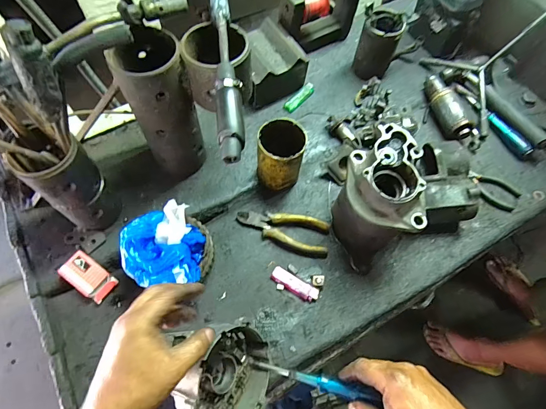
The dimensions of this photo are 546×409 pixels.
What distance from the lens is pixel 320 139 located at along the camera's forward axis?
64.8cm

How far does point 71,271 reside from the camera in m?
0.500

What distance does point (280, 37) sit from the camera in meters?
0.640

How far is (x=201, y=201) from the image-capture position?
0.590 metres

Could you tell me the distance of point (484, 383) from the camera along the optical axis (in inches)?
48.35

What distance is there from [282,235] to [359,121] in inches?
11.20

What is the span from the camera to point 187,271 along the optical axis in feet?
1.517

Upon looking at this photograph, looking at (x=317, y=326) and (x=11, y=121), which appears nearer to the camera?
(x=11, y=121)

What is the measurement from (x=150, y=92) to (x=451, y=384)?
1436mm

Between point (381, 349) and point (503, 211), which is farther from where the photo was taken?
point (381, 349)

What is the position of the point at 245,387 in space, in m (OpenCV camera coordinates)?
(-0.037, 0.247, 0.453)

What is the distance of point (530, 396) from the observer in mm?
1172

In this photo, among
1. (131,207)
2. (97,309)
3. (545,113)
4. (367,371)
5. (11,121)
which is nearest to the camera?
(367,371)

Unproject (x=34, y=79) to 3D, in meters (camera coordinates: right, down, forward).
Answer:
(-0.235, -0.123, 0.331)

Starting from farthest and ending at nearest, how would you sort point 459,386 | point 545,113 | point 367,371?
point 459,386 > point 545,113 > point 367,371

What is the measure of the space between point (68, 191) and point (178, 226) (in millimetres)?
147

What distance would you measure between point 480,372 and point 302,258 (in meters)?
1.108

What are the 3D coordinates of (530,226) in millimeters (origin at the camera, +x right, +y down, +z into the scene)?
(1006, 88, 1316)

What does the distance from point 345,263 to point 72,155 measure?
1.385 feet

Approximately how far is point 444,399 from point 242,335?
0.250 metres

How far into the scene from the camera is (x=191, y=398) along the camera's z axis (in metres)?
0.360

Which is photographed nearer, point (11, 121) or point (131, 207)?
point (11, 121)

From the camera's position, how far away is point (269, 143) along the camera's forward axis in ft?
1.670
